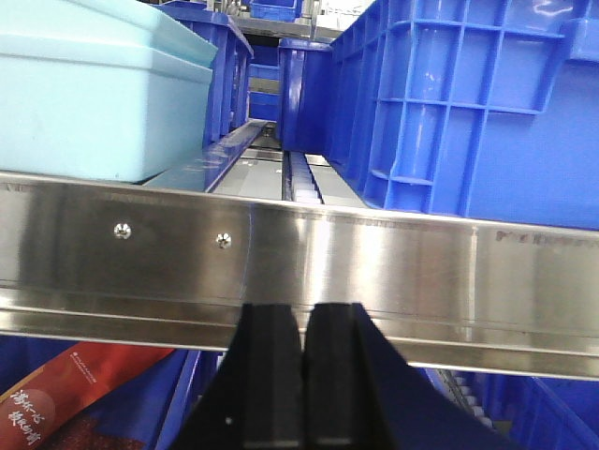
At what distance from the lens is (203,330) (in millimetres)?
273

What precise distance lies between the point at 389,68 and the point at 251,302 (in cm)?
19.8

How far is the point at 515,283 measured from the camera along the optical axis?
0.265 m

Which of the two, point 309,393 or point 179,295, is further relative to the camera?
point 179,295

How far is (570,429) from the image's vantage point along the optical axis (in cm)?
62.9

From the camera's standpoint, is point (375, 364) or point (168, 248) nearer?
point (375, 364)

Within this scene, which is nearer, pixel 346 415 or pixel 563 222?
pixel 346 415

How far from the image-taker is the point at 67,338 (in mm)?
272

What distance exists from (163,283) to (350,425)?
205mm

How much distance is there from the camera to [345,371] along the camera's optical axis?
0.089 metres

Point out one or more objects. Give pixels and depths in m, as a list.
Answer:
- light blue bin (93, 94): 0.328 m
- dark blue bin (468, 103): 0.309 m
- steel shelf rail (299, 253): 0.260 m

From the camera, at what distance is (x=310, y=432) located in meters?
0.074

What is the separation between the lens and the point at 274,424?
0.073 metres

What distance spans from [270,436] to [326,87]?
69.9 centimetres

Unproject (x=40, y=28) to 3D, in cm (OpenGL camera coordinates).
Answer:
(-17.6, 12.3, -31.5)

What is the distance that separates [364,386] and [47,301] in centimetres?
23.9

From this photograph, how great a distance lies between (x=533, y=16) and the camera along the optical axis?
0.295 m

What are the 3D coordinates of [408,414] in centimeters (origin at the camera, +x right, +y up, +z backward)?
(1.7, -3.1, -7.0)
